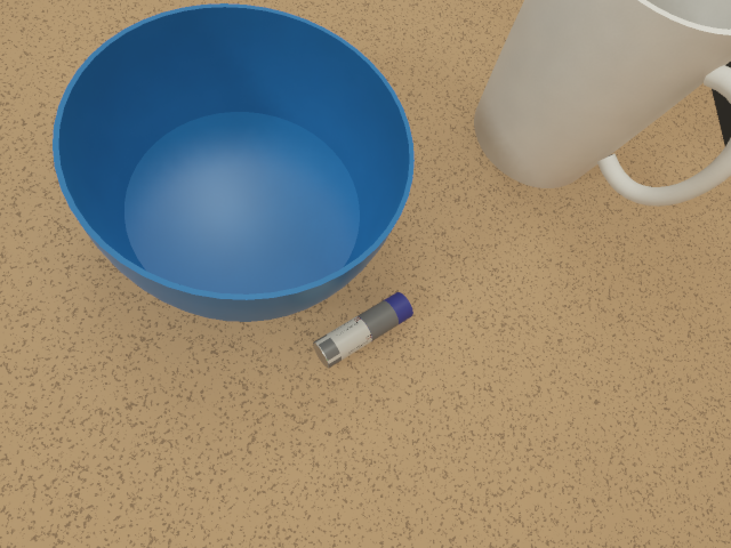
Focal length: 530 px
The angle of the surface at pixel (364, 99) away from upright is 5 deg.
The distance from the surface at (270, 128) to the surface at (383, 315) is 12.5 centimeters.
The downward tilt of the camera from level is 65 deg.
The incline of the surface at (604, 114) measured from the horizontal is 86 deg.
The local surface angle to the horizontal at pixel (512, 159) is 84 deg.
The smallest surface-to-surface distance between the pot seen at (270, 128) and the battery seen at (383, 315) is 1.5 centimeters.
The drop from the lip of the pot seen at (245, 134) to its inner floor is 6.0 centimeters.
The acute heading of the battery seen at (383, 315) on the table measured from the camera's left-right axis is 34 deg.
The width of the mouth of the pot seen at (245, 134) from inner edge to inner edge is 14.0 centimeters.
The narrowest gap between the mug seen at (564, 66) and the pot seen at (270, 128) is 6.7 centimeters.
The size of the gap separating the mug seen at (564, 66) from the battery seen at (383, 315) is 10.8 centimeters.
